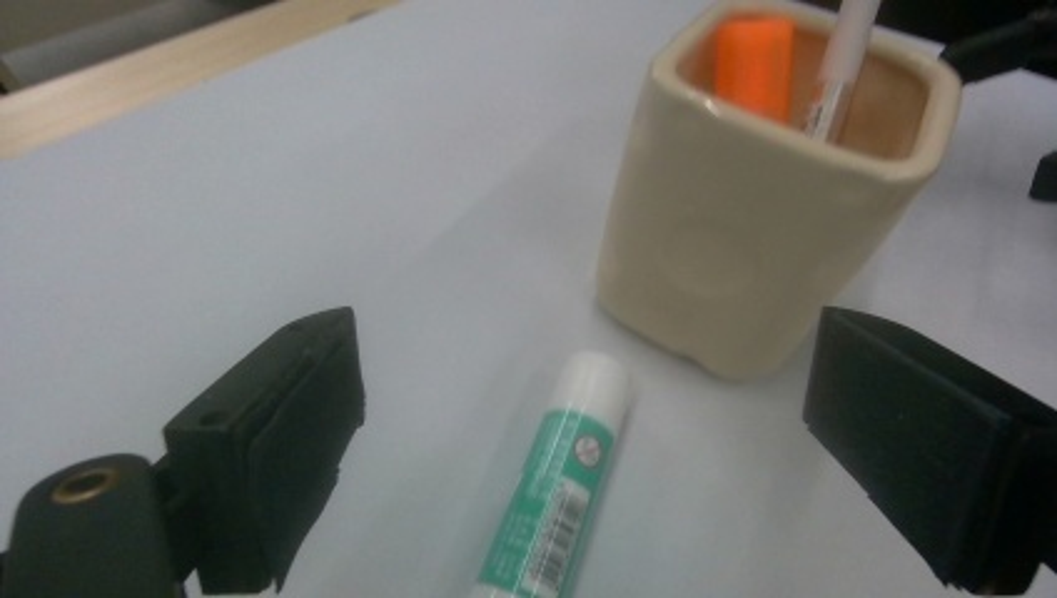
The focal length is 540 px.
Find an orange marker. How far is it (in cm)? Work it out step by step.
Location: (754, 38)
Opposite edges: (717, 65), (791, 70)
Apparent size = √((791 − 717)² + (70 − 65)²) = 74 px
Actual size ≈ 2.5 cm
Distance from the camera = focal length × actual size ÷ apparent size = 540 × 2.5 ÷ 74 = 18.2 cm
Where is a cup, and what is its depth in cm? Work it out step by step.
Location: (759, 208)
Opposite edges: (636, 115), (879, 242)
Apparent size = √((879 − 636)² + (242 − 115)²) = 274 px
Actual size ≈ 7.6 cm
Distance from the camera = focal length × actual size ÷ apparent size = 540 × 7.6 ÷ 274 = 15.0 cm
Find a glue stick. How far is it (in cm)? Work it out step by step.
Location: (542, 536)
Opposite edges: (523, 470), (600, 500)
Apparent size = √((600 − 523)² + (500 − 470)²) = 83 px
Actual size ≈ 2.5 cm
Distance from the camera = focal length × actual size ÷ apparent size = 540 × 2.5 ÷ 83 = 16.3 cm
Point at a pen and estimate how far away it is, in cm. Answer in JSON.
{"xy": [846, 48], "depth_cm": 17.1}
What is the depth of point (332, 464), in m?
0.081
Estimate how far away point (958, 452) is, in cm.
6.6
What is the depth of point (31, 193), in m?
0.251
